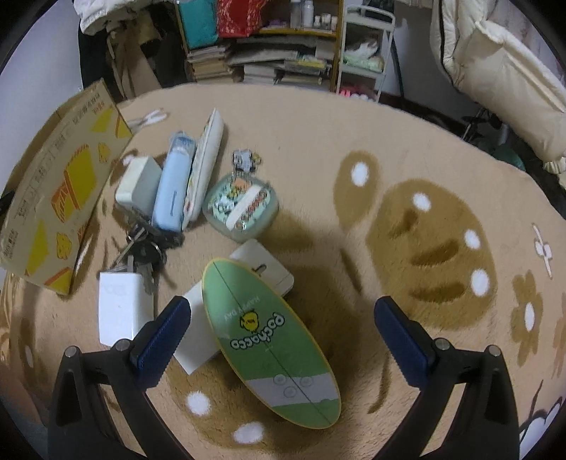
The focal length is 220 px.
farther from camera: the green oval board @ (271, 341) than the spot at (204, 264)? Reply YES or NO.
NO

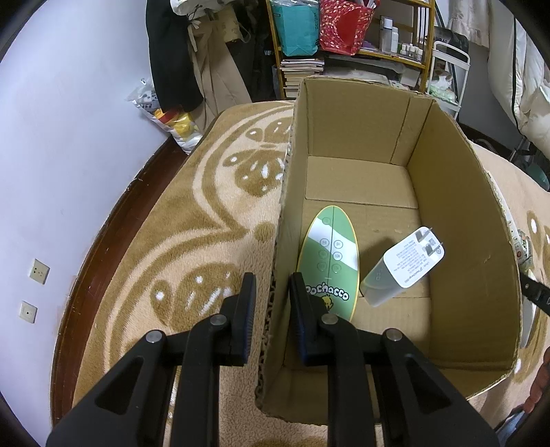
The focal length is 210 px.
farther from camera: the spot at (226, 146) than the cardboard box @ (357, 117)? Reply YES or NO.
YES

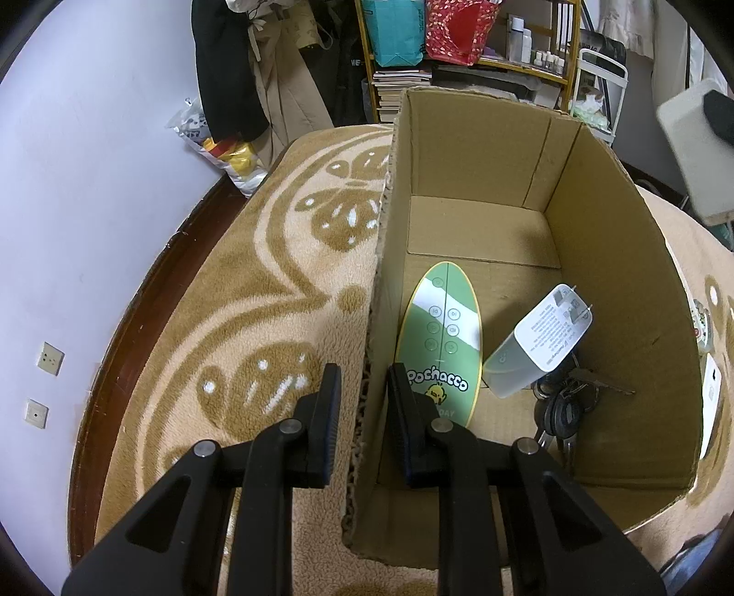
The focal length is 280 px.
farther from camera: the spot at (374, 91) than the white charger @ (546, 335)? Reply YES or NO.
YES

